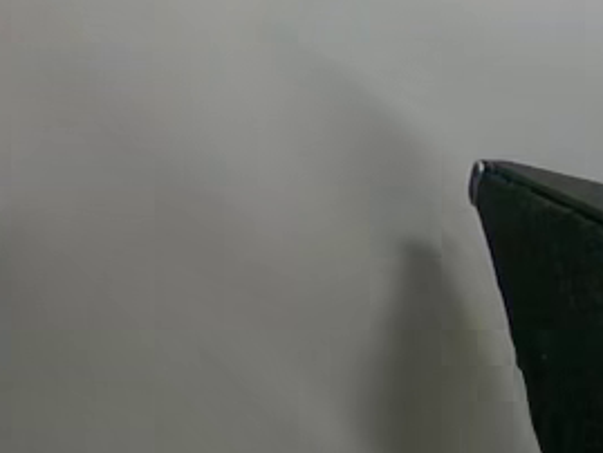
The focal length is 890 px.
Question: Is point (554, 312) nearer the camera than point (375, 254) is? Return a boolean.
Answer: True

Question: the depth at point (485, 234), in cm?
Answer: 10.9 centimeters

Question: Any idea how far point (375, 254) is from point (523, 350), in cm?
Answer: 2.2 centimeters

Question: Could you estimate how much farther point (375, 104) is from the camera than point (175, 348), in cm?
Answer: 2.3 centimeters

